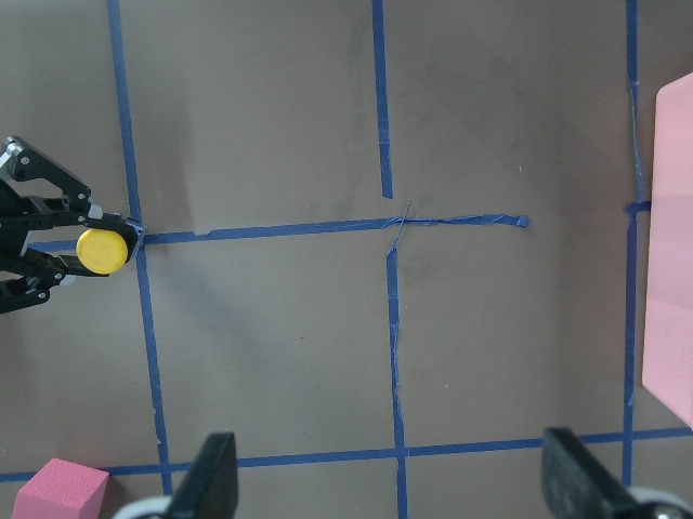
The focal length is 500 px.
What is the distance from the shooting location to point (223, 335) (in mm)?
495

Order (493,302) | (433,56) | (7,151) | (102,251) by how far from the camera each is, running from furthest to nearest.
1. (493,302)
2. (433,56)
3. (102,251)
4. (7,151)

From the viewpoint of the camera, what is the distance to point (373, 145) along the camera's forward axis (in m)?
0.47

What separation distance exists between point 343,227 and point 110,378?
277mm

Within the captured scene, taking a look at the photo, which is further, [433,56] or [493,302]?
[493,302]

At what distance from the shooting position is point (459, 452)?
0.52m

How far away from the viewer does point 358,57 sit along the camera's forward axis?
46.1 centimetres

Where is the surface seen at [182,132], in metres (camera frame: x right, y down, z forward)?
(-0.154, -0.120, 0.468)

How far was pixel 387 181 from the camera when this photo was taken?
18.75 inches

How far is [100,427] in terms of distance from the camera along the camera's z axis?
50.8cm

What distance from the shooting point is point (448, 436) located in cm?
51.2

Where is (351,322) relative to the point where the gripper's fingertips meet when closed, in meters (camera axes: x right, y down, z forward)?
(-0.009, 0.003, 0.335)

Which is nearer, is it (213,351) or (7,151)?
(7,151)

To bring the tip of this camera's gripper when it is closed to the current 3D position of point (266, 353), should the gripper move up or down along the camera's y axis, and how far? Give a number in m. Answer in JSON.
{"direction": "down", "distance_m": 0.033}

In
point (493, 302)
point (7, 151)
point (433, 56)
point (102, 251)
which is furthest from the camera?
point (493, 302)

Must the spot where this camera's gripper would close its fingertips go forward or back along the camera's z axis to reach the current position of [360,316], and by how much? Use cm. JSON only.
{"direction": "forward", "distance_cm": 33.4}

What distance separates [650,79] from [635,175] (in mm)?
89

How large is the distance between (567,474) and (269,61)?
0.43 metres

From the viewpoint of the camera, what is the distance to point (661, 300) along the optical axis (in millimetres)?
467

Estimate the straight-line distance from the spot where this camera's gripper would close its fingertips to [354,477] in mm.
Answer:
394

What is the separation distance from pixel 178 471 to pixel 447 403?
28.4 centimetres

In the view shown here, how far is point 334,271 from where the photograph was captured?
48.8 cm

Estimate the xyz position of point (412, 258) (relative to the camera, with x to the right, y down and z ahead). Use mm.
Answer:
(62, -2, 487)

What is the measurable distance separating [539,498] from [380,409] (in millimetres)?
194

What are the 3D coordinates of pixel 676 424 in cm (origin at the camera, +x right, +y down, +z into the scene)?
(33.6, 16.7, 51.2)

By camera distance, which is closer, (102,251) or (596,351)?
(102,251)

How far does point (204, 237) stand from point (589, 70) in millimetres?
393
